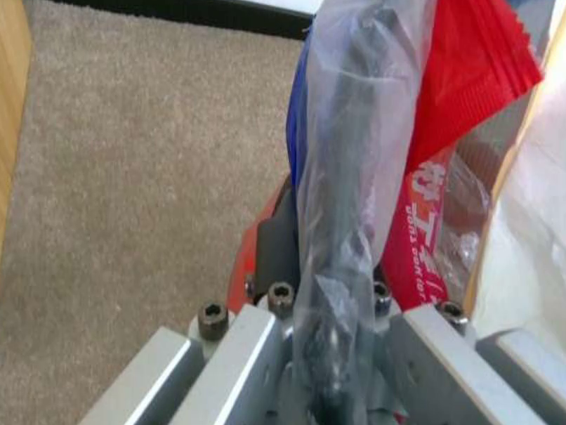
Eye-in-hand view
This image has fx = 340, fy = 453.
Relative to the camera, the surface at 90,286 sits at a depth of 42.5 cm.
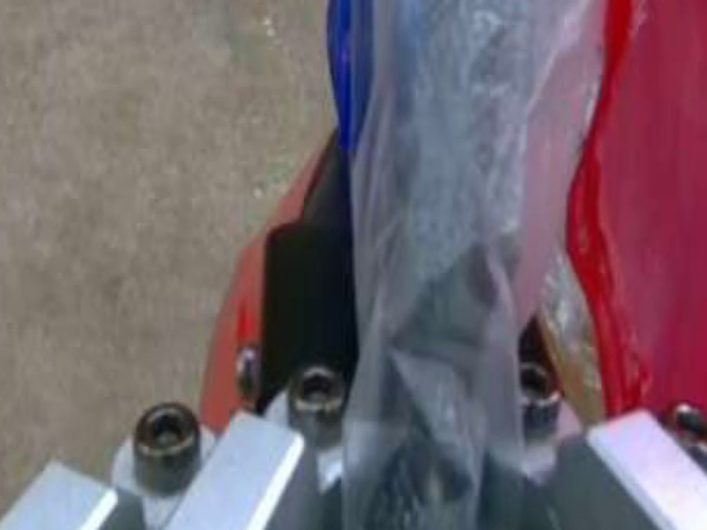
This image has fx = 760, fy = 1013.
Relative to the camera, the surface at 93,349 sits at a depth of 50.9 cm.
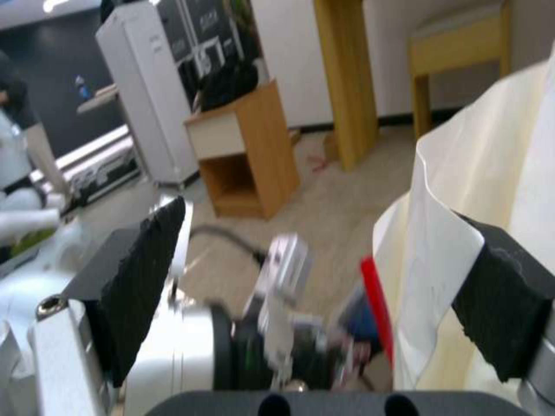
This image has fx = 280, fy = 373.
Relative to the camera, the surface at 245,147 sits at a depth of 125.7 cm.
